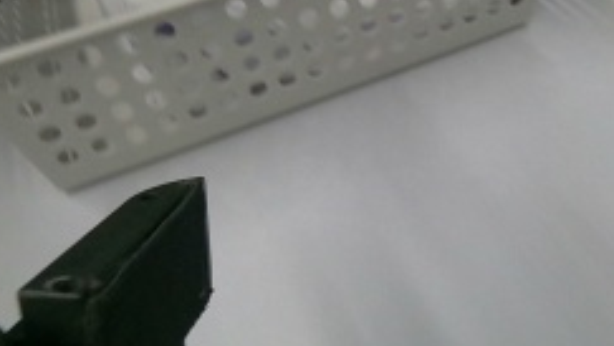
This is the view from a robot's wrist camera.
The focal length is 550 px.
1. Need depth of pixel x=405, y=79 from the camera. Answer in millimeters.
about 294 millimeters
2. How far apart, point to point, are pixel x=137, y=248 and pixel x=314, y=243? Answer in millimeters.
about 167 millimeters
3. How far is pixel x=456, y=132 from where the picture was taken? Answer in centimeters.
about 26.6 centimeters
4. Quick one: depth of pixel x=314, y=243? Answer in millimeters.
about 238 millimeters
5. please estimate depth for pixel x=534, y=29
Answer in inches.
about 12.1 inches
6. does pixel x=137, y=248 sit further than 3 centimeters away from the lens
yes
